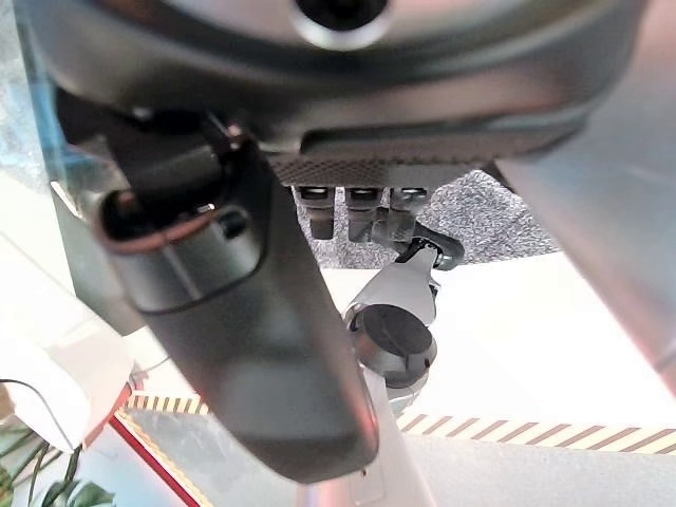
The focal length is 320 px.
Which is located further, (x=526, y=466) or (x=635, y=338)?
(x=526, y=466)

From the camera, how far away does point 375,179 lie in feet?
0.340

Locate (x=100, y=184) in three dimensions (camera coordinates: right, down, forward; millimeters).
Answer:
(-222, -75, 306)

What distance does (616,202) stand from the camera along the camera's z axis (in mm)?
62

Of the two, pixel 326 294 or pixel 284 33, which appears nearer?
pixel 284 33

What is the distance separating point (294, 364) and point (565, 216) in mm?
68

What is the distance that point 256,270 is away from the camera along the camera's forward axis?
0.058 meters

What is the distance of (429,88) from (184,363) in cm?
6.7

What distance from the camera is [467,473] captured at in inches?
33.24

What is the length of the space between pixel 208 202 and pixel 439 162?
0.173 feet

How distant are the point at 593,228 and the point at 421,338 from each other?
0.858 ft

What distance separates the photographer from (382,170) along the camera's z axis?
96 mm

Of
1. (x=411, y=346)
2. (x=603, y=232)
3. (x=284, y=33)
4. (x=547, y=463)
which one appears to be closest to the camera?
(x=284, y=33)

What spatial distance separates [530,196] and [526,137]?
0.019 m

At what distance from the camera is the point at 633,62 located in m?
0.051

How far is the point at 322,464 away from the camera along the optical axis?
0.090 meters

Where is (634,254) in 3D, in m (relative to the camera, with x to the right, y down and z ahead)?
(0.058, -0.002, 0.063)

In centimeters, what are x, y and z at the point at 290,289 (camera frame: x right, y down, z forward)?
(-0.9, 0.5, 6.5)

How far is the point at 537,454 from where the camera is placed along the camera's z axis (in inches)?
29.82

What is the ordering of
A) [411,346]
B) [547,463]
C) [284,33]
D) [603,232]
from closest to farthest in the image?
[284,33]
[603,232]
[411,346]
[547,463]

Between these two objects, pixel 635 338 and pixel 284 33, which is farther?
pixel 635 338

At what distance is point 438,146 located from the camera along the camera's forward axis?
2.54 inches

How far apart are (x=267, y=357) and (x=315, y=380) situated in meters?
0.015
